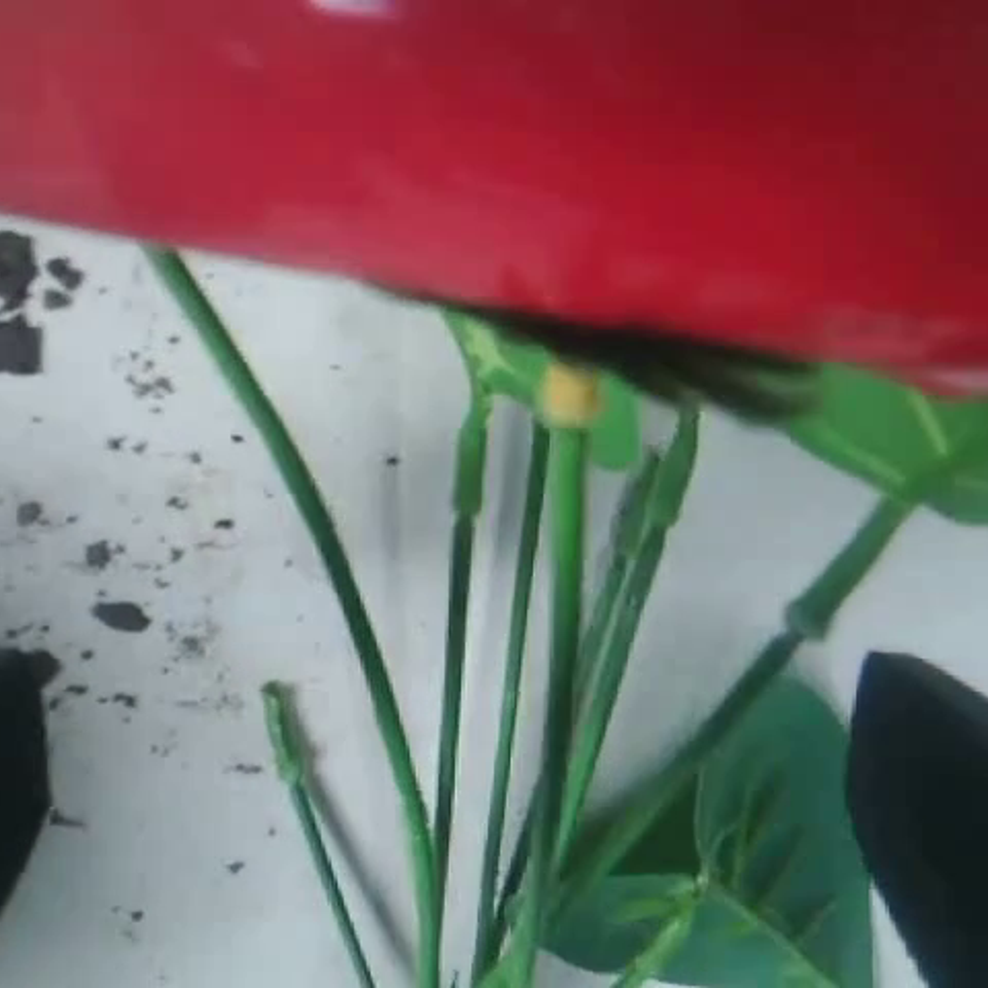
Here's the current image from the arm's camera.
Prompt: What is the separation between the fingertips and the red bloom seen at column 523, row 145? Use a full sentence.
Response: The gap from the gripper tips to the red bloom seen at column 523, row 145 is around 0.085 meters.

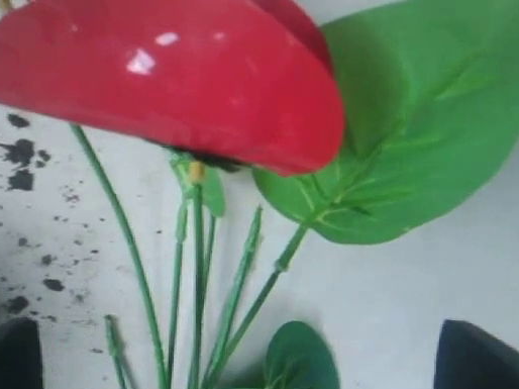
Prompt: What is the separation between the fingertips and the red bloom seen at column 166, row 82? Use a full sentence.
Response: The gap from the gripper tips to the red bloom seen at column 166, row 82 is around 0.065 meters.

